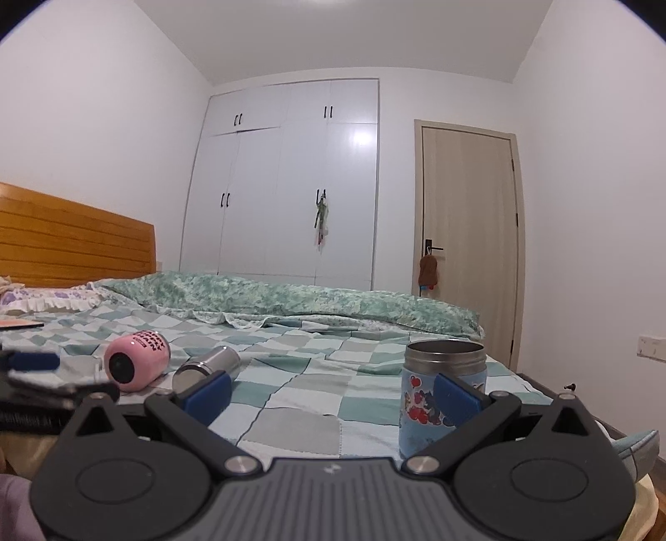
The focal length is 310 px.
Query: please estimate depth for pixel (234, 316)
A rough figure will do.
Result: 1.1 m.
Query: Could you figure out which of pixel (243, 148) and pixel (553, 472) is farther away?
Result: Pixel (243, 148).
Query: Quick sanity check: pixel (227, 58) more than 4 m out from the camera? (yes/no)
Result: No.
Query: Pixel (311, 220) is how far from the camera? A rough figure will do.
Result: 2.4 m.
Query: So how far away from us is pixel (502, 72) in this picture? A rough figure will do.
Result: 2.0 m.
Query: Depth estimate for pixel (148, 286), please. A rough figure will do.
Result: 1.4 m.
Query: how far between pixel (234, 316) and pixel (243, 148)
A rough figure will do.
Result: 2.0 m.
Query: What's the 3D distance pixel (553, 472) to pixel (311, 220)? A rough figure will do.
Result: 2.4 m.
